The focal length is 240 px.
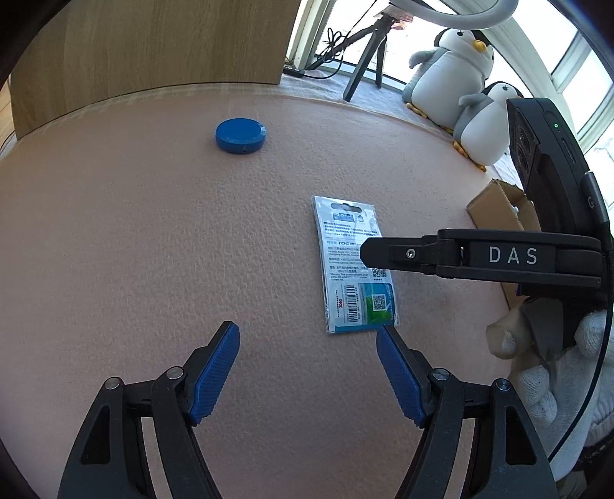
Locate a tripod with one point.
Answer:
(368, 50)

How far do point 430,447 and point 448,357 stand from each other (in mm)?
156

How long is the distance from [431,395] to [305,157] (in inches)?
8.70

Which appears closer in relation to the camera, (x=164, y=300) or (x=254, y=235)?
(x=164, y=300)

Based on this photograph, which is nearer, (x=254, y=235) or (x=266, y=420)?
(x=266, y=420)

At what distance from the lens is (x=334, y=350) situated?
14.5cm

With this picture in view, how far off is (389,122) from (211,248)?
1.129 feet

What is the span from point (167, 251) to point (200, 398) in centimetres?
11.2

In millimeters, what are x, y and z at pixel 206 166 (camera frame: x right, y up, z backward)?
(-90, 85, -183)

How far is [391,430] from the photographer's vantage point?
128 millimetres

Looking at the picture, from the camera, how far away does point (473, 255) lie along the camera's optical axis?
7.5cm

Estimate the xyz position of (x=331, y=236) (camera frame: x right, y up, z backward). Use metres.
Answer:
(0.017, 0.019, -0.177)

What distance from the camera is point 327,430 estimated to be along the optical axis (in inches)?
4.72

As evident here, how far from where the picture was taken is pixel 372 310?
160 millimetres

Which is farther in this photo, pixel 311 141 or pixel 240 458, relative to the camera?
pixel 311 141

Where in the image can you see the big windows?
(576,65)

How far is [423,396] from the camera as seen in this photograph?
62 millimetres

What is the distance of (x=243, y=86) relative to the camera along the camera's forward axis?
269 millimetres

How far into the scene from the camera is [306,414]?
12.2 centimetres
